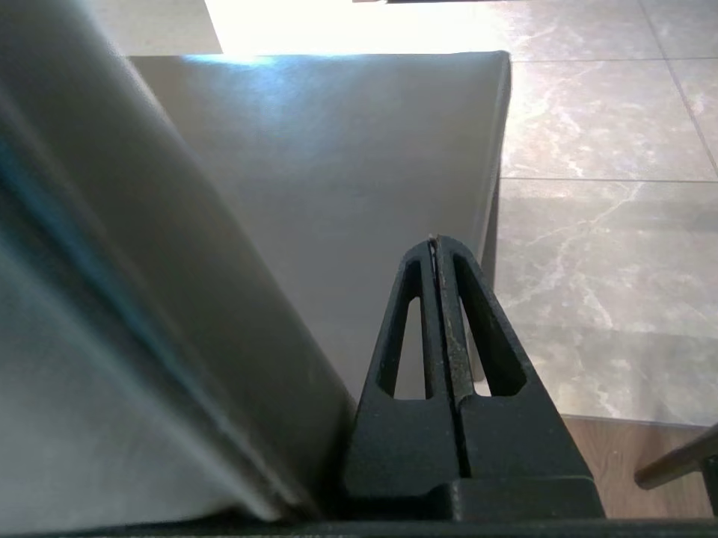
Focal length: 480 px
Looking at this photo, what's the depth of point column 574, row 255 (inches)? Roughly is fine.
Approximately 39 in.
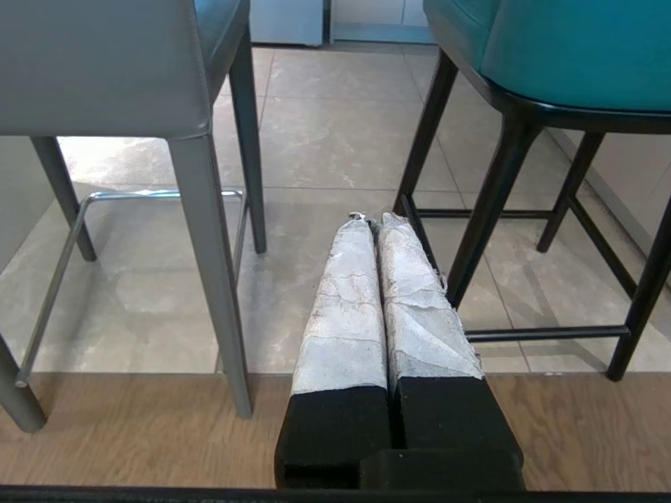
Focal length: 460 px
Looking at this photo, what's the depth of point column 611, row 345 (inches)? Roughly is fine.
Approximately 37 in.
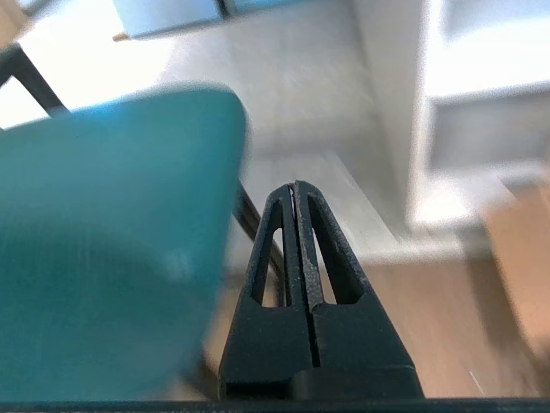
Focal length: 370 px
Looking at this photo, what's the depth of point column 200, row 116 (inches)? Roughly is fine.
Approximately 16 in.
